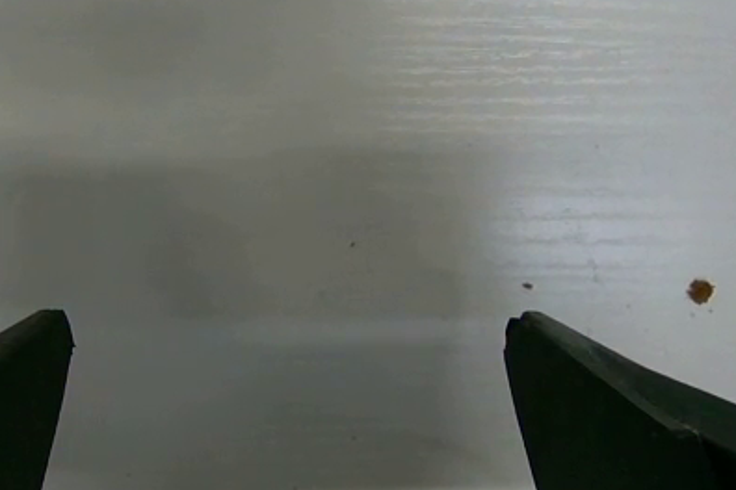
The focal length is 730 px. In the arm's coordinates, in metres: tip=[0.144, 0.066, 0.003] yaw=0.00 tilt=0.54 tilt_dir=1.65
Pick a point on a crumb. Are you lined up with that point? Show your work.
Crumb: pixel (701, 288)
Going straight down, the gripper lands at: (291, 279)
Gap right in the picture ≈ 0.095 m
Gap up in the picture ≈ -0.002 m
Picture right, in the arm's axes = (cos(yaw), sin(yaw)) = (cos(0.00), sin(0.00)) = (1.000, 0.000)
Picture up, in the arm's axes = (-sin(yaw), cos(yaw)) = (0.000, 1.000)
Move = gap right · picture right + gap up · picture up = 0.095 · (1.000, 0.000) + (-0.002) · (0.000, 1.000) = (0.095, -0.002) m
New position = tip + move = (0.144, 0.066) + (0.095, -0.002) = (0.239, 0.064) m
Distance to move = √(0.095² + (-0.002)²) = 0.095 m
Lined up (within 0.02 m)? 0.095 ≥ 0.02, so no
